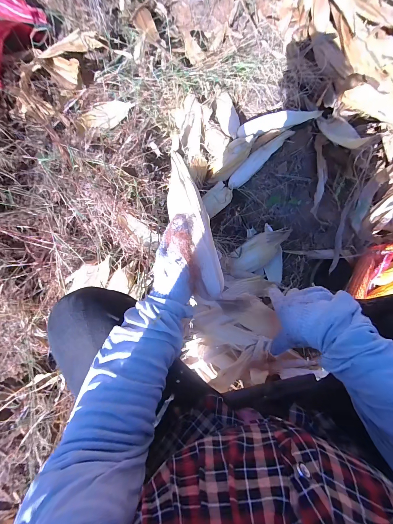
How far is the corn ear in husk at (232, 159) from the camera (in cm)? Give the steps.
Endpoints: (252, 135), (209, 183)
True span ≈ 21.0 cm
Span in the image = √((252 − 209)² + (183 − 135)²) = 64 px
Focal length ≈ 240 px
Depth = focal length × true span / span in the image = 240 × 21.0 / 64 = 78.8 cm
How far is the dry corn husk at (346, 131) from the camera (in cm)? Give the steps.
Endpoints: (319, 117), (361, 146)
True span ≈ 17.0 cm
Span in the image = √((361 − 319)² + (146 − 117)²) = 51 px
Depth = focal length × true span / span in the image = 240 × 17.0 / 51 = 80.0 cm
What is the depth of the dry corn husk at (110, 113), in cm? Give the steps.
Endpoints: (81, 119), (134, 104)
True span ≈ 18.7 cm
Span in the image = √((134 − 81)² + (119 − 104)²) = 55 px
Depth = focal length × true span / span in the image = 240 × 18.7 / 55 = 81.6 cm
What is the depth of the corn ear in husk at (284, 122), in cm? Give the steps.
Endpoints: (237, 129), (322, 113)
True span ≈ 27.5 cm
Span in the image = √((322 − 237)² + (129 − 113)²) = 86 px
Depth = focal length × true span / span in the image = 240 × 27.5 / 86 = 76.7 cm
